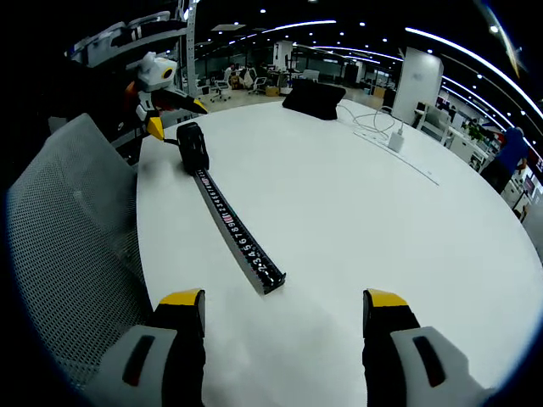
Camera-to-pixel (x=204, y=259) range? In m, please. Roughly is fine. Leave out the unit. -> 0.2
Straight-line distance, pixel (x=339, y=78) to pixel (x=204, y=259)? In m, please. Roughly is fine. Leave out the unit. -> 6.7
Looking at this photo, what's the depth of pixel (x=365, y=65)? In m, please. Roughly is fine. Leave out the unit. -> 4.2
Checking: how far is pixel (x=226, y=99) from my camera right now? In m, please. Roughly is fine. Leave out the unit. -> 3.7
